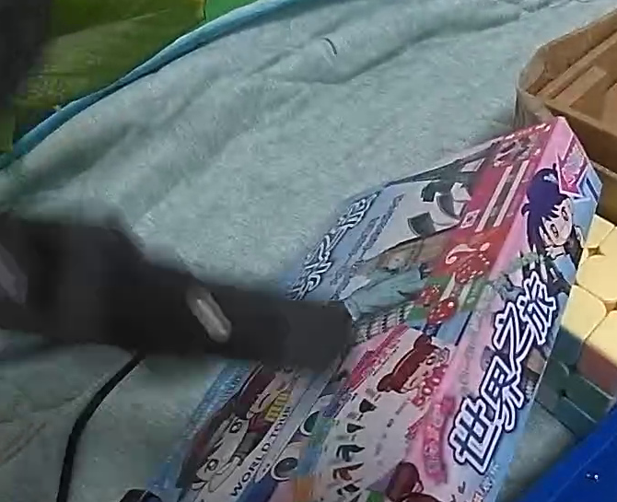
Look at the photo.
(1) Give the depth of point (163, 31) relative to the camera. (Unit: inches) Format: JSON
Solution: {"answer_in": 10.6}
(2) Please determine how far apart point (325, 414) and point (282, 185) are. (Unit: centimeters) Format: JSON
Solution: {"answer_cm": 20.3}
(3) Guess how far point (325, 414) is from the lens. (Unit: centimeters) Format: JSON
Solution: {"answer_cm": 14.1}
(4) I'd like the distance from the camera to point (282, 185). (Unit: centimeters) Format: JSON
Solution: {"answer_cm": 32.7}
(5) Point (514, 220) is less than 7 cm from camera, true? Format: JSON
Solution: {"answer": false}
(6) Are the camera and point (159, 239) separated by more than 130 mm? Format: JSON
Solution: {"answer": true}
